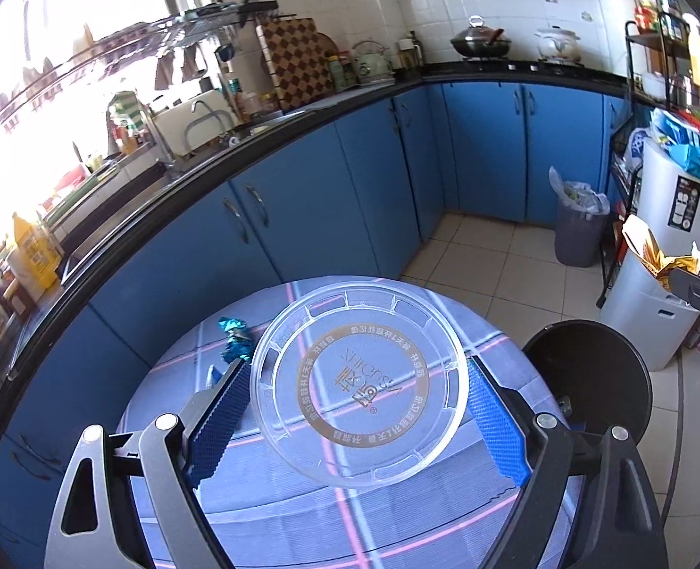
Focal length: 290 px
<question>What's the depth of the blue wrapper located at column 237, row 339 in this frame (inches)?</question>
<answer>13.6</answer>
<question>What's the depth of the table located at column 309, row 527 in this frame (inches)?</question>
<answer>7.3</answer>
<question>What's the depth of the spot at pixel column 406, row 104 in this frame (inches)?</question>
<answer>39.3</answer>
<question>What's the depth of the spot at pixel column 404, row 255 in this frame (inches)?</question>
<answer>49.2</answer>
<question>What's the depth of the spot at pixel column 587, row 159 in this frame (inches)?</question>
<answer>34.2</answer>
<question>What's the depth of the spot at pixel column 397, row 140 in this frame (inches)?</question>
<answer>40.1</answer>
